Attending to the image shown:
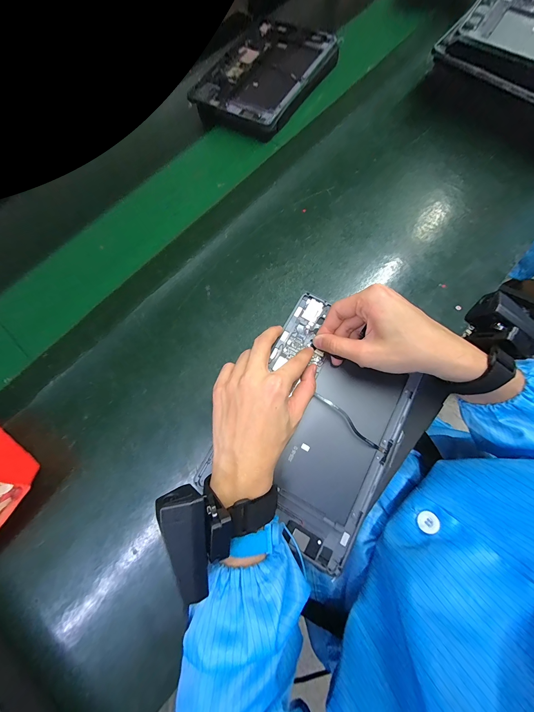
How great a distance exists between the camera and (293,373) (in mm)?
251

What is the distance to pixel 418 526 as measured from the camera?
267 millimetres

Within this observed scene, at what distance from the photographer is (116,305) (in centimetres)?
34.9

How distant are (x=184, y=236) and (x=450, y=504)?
0.460 metres

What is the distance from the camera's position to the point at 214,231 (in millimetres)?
385

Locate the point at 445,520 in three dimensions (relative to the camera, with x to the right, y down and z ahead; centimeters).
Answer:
(17.5, 16.2, 25.4)

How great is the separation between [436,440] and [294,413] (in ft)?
0.877

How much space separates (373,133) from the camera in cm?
43.1

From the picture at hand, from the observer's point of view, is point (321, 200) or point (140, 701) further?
point (321, 200)

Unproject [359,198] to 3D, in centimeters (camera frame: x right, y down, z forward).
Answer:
(14.3, -24.3, 39.8)

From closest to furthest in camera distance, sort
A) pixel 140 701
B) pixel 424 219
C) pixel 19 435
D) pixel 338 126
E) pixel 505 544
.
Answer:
pixel 505 544, pixel 140 701, pixel 19 435, pixel 424 219, pixel 338 126

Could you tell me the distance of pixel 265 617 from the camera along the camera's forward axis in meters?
0.192

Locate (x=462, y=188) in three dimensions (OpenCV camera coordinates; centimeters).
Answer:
(30.0, -25.7, 39.8)

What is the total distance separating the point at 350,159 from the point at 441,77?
0.195m

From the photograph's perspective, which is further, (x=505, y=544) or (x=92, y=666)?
(x=92, y=666)

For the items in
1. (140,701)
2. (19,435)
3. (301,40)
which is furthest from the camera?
(301,40)

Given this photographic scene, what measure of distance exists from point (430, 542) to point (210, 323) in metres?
0.338

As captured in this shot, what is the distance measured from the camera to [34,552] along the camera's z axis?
278mm

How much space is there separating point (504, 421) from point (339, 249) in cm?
28.2

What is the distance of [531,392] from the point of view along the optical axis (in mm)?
236

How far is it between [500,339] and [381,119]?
0.443 m

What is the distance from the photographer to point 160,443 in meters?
0.304

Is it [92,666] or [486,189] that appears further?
[486,189]
